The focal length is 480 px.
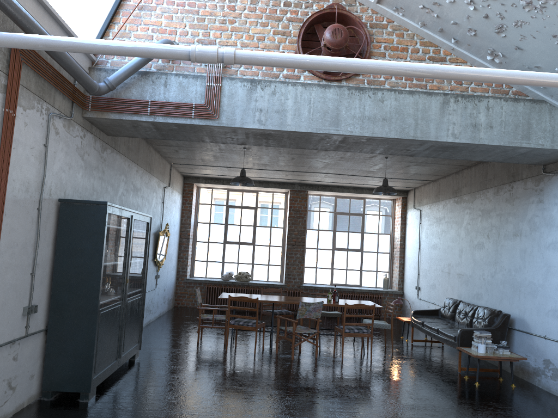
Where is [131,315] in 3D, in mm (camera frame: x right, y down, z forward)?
(-2183, 1572, 7130)

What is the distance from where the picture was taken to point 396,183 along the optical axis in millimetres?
13507

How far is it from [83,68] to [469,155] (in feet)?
18.2

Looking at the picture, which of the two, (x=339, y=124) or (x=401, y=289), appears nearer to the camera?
(x=339, y=124)

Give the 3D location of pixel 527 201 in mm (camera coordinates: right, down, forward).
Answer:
(4140, -123, 8060)

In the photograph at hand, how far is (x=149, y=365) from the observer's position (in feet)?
23.9

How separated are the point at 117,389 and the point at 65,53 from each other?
3.99 metres

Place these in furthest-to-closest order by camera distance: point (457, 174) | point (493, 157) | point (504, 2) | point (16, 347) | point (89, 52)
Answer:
point (457, 174)
point (493, 157)
point (504, 2)
point (16, 347)
point (89, 52)

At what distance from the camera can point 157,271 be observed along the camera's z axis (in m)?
11.6

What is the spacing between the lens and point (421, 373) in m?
7.84

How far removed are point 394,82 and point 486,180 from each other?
4.08m

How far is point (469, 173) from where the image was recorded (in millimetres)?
10380

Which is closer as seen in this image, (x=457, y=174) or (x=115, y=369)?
(x=115, y=369)

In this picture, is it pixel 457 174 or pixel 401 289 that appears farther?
pixel 401 289

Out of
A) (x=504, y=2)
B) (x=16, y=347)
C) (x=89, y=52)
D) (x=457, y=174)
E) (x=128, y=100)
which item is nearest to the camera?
(x=89, y=52)

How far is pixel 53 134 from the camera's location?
18.0ft

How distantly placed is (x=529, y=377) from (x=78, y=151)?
753cm

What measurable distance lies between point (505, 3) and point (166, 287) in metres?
10.3

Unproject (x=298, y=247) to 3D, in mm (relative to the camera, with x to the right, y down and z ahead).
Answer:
(600, 1176, 14588)

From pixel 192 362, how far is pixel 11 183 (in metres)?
4.16

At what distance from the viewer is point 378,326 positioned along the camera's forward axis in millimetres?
9323

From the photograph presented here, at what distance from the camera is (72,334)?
218 inches

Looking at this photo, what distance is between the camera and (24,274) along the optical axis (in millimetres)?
5018
